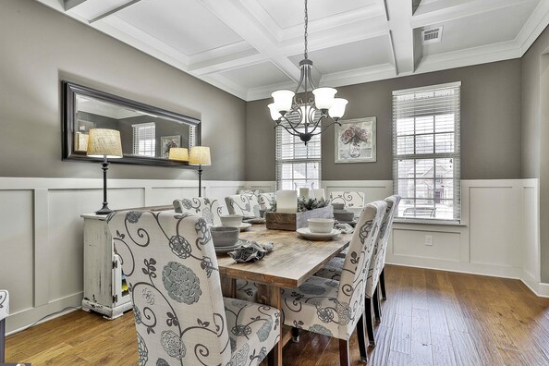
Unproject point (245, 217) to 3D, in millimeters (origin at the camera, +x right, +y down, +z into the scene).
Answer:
(-268, 318, 2615)

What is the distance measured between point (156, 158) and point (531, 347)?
3.47 m

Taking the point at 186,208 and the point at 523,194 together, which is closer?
the point at 186,208

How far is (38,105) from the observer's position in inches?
84.8

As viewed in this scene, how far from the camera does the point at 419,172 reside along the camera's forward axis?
12.1 feet

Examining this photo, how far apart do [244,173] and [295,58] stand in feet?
6.64

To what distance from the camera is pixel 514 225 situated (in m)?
3.24

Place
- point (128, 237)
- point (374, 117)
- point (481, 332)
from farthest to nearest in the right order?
point (374, 117), point (481, 332), point (128, 237)

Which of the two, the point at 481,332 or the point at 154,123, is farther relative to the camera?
the point at 154,123

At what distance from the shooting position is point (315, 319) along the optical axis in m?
1.45

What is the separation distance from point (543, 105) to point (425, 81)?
1.22 m

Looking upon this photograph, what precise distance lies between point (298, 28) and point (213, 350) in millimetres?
2899

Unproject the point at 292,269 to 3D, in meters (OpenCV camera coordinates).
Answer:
(0.07, 0.35, 1.17)

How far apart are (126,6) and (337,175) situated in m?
3.08

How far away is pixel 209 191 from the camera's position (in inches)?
154

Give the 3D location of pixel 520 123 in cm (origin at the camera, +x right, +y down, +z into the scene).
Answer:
(273, -66, 325)

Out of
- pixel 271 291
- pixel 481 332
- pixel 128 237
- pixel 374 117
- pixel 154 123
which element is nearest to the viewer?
pixel 128 237

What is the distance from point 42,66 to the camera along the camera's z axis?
2.17m

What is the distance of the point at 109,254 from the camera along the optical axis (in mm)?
2235

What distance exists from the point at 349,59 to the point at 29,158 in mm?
3434

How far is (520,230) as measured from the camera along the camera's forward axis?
10.5ft

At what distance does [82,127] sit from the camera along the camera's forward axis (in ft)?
7.93

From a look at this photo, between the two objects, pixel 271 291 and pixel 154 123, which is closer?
pixel 271 291
